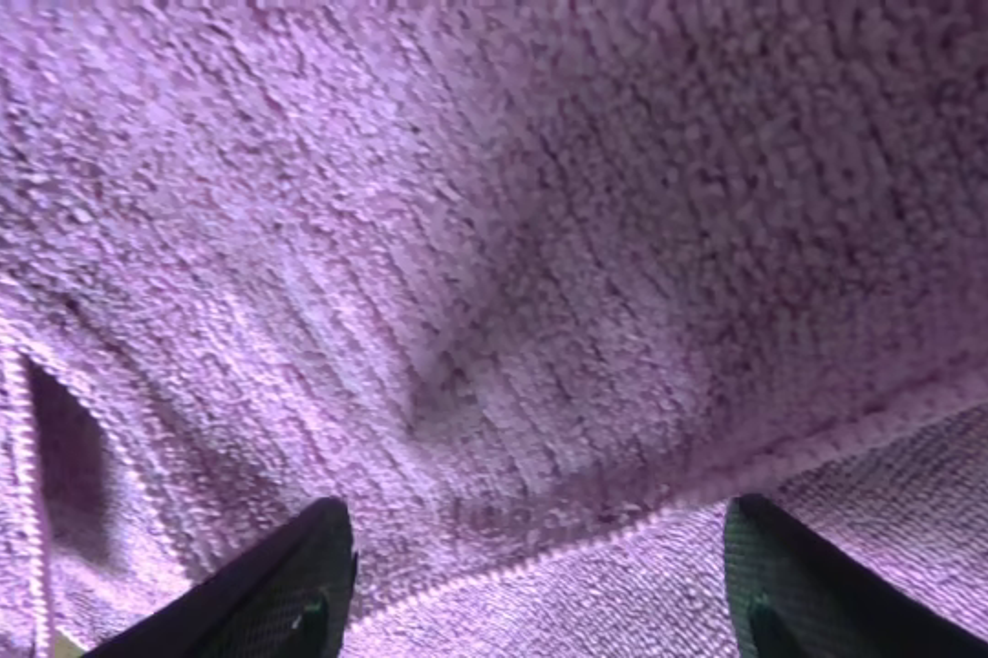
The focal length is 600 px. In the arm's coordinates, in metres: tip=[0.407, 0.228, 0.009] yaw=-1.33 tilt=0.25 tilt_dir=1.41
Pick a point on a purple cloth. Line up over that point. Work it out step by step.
Purple cloth: pixel (511, 273)
Where the gripper would land: (547, 488)
Error right in the picture ≈ -0.006 m
Error up in the picture ≈ 0.040 m
Picture right, in the arm's axes = (cos(yaw), sin(yaw)) = (cos(-1.33), sin(-1.33)) = (0.238, -0.971)
Picture up, in the arm's axes = (-sin(yaw), cos(yaw)) = (0.971, 0.238)
Move = error right * picture right + error up * picture up = -0.006 * (0.238, -0.971) + 0.040 * (0.971, 0.238) = (0.037, 0.015) m
New position = tip + move = (0.407, 0.228) + (0.037, 0.015) = (0.444, 0.243) m
Distance to move = sqrt(0.037^2 + 0.015^2) = 0.040 m
Already lined up (within 0.02 m)? 0.040 >= 0.02, so no
